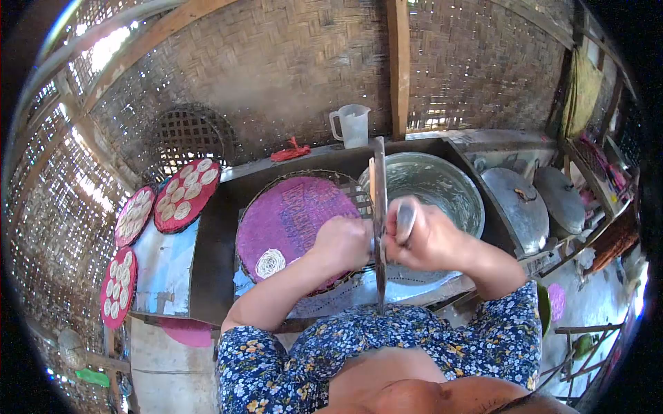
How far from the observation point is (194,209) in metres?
0.596

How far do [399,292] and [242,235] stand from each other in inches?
19.86

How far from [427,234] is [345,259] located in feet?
0.419

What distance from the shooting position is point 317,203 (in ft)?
1.934

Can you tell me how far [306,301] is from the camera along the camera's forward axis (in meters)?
0.635

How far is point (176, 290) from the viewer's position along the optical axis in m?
0.449

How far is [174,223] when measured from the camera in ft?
1.889

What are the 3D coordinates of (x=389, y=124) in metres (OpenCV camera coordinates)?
(0.251, -0.368, 0.852)

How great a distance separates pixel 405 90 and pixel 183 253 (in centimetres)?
90.0

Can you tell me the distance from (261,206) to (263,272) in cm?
21.6

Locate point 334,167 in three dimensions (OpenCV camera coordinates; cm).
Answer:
(1.0, -17.0, 88.6)

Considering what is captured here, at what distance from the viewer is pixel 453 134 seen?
2.872 feet

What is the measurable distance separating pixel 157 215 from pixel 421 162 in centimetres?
103.2

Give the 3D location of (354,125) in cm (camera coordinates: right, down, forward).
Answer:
(8.7, -31.9, 77.5)

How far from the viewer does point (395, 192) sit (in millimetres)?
854

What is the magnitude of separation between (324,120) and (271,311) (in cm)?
74.3

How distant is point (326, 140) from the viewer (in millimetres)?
912

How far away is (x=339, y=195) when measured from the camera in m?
0.596

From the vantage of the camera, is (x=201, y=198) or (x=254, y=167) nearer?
(x=201, y=198)
